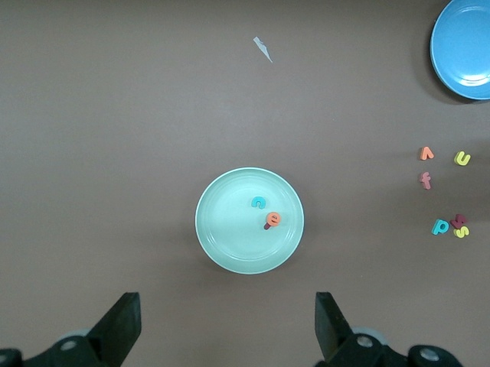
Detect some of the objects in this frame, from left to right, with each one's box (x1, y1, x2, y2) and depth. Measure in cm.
mint green plate: [195, 167, 304, 274], 55.5 cm
blue letter: [251, 196, 266, 209], 55.3 cm
orange letter: [420, 147, 434, 161], 55.8 cm
blue plate: [430, 0, 490, 99], 54.5 cm
blue letter: [432, 219, 449, 235], 57.5 cm
yellow letter: [453, 226, 469, 239], 57.4 cm
yellow letter: [454, 151, 471, 166], 56.0 cm

